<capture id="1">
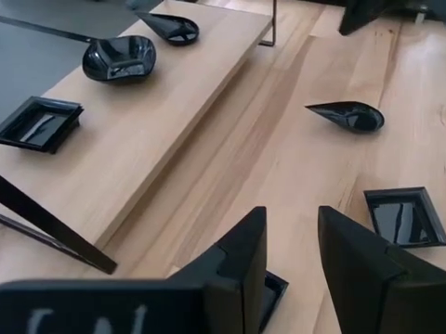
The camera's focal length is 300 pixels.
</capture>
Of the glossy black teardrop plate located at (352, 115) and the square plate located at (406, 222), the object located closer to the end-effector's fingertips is the square plate.
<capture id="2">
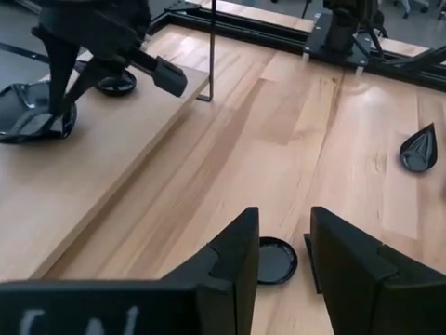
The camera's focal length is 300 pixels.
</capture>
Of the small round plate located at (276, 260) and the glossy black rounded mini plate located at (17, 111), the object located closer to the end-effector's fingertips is the small round plate.
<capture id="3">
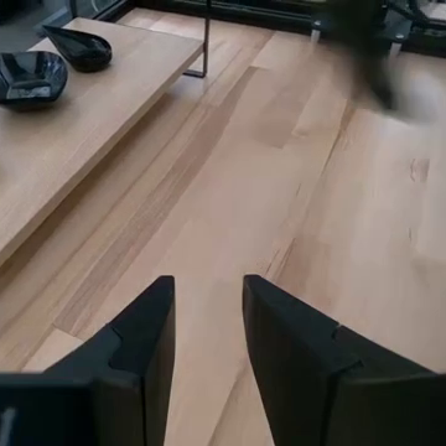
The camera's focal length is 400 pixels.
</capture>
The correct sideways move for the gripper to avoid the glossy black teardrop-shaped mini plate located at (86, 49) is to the right.
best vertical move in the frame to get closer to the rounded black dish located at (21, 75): up
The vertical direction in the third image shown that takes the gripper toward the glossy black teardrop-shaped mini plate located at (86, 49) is up.
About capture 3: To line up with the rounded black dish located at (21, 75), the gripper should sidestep left.
